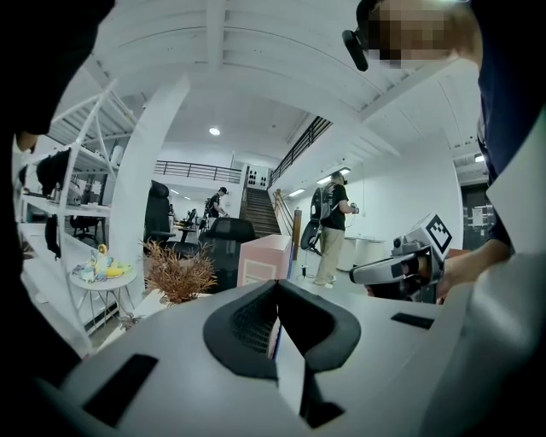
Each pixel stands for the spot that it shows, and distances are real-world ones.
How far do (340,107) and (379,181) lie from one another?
5.999 feet

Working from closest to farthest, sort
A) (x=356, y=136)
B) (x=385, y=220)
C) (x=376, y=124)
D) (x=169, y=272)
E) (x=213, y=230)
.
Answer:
1. (x=169, y=272)
2. (x=213, y=230)
3. (x=376, y=124)
4. (x=356, y=136)
5. (x=385, y=220)

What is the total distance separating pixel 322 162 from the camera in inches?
126.84

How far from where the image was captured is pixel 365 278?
15.1 centimetres

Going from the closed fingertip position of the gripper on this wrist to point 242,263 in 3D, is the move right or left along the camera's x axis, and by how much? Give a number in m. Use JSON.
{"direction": "left", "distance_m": 0.047}

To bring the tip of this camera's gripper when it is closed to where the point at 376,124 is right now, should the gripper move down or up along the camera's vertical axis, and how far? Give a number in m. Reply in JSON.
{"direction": "up", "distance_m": 1.518}

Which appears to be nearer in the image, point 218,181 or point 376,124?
point 376,124

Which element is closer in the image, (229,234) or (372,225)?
(229,234)

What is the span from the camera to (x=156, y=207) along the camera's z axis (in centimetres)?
115.9

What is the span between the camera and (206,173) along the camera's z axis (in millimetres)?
5753

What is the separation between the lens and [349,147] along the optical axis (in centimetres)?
230.7

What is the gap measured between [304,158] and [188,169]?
549.7 centimetres

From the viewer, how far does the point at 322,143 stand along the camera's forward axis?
2.448 metres

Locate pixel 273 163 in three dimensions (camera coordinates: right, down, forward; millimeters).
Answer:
(-19, -3024, 6904)

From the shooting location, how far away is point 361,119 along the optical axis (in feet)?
4.531

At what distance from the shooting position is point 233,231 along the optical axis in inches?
38.16

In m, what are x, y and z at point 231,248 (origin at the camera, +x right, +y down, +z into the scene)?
(-0.329, 0.248, 0.961)

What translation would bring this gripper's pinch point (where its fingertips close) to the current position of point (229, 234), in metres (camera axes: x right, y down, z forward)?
(-0.354, 0.080, 0.850)

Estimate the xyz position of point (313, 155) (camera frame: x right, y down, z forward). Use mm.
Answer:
(993, -1537, 2959)

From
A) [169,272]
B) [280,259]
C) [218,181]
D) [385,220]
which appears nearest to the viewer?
[280,259]

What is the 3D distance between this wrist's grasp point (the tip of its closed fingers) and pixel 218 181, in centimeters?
679.3

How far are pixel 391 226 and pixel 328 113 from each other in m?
2.280

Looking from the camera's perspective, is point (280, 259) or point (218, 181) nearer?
point (280, 259)

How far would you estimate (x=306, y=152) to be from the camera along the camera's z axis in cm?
302.5

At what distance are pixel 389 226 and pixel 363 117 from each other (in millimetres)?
1988

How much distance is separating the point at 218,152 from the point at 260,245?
7.432m

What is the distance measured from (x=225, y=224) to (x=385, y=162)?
321.9cm
